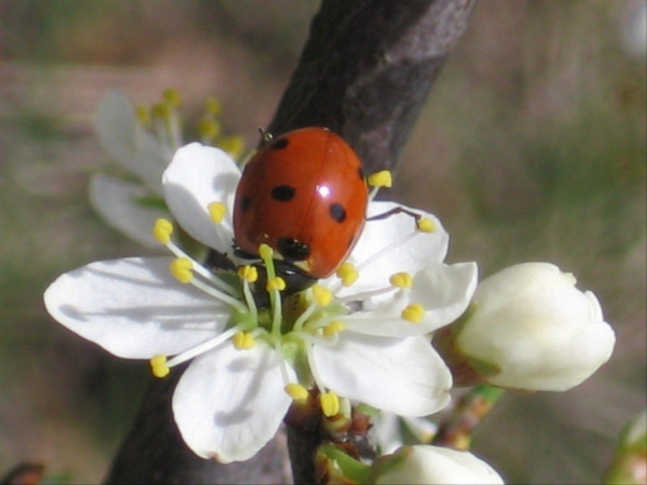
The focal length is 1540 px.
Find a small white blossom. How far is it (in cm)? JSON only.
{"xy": [267, 337], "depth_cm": 6.5}
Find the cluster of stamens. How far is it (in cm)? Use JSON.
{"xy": [273, 316], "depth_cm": 6.6}
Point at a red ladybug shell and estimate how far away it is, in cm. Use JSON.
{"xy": [303, 200], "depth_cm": 6.4}
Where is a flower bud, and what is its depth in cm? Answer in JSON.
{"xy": [528, 332], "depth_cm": 6.2}
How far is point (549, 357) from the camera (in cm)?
6.2
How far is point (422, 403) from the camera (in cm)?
6.0
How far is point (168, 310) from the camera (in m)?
0.064
